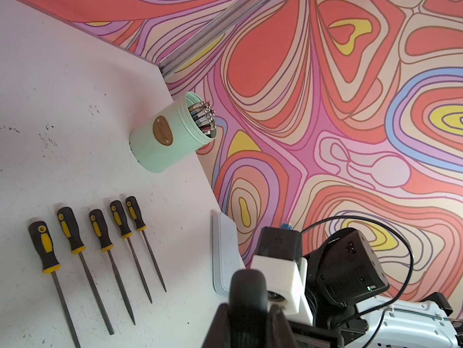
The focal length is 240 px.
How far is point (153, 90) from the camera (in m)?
0.675
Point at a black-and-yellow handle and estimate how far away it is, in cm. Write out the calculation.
Location: (38, 230)
Opposite edges: (35, 222), (53, 271)
Size in pixels = √((53 − 35)² + (271 − 222)²) = 52 px
Real size ≈ 6.1 cm
Depth = focal length × real size ÷ size in pixels = 240 × 6.1 ÷ 52 = 28.2 cm
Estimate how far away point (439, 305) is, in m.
0.413
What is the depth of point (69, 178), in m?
0.369
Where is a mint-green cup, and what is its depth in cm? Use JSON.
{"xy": [170, 136], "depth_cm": 47.9}
